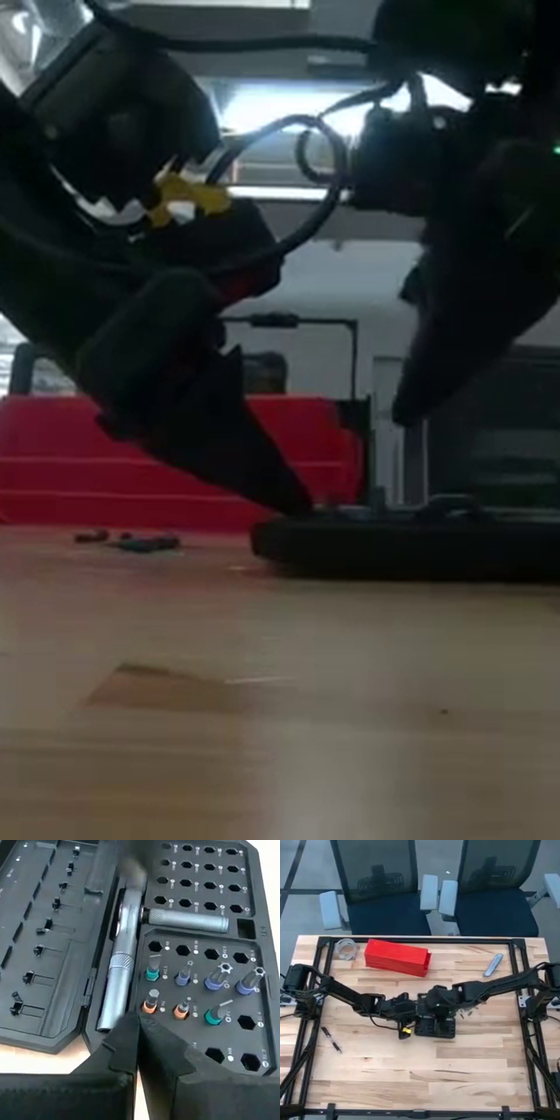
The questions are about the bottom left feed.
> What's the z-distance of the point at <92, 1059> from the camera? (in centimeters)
~6.4 centimeters
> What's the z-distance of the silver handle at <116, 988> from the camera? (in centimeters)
~12.2 centimeters
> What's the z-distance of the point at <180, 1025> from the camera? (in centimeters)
~12.5 centimeters
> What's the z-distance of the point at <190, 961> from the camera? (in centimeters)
~14.1 centimeters
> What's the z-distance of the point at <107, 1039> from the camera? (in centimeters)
~7.6 centimeters
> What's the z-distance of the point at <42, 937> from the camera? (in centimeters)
~14.4 centimeters
